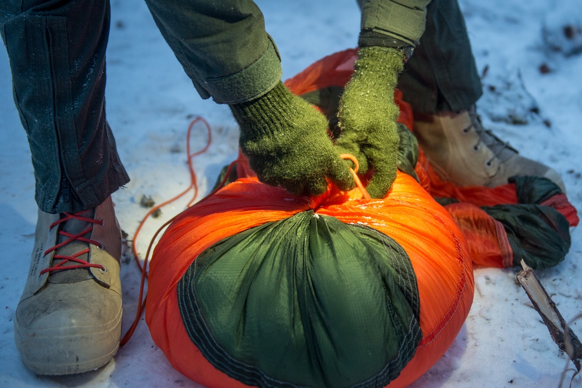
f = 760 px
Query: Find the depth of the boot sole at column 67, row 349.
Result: 825mm
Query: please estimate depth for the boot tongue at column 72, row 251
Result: 921mm
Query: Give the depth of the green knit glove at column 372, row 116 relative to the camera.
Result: 865mm
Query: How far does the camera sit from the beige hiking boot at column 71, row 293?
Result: 866mm
